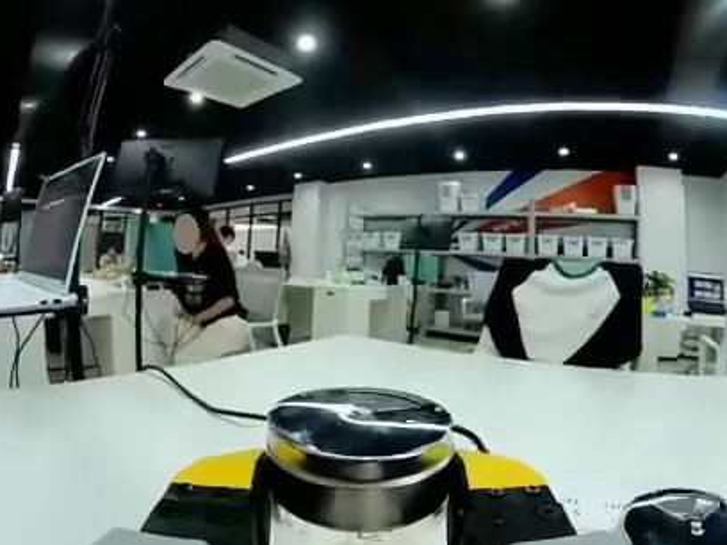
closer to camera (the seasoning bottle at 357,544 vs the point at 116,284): The seasoning bottle at 357,544
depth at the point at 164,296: 1.93 m
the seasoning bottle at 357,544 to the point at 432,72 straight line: 3.88 m
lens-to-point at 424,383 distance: 0.63 m
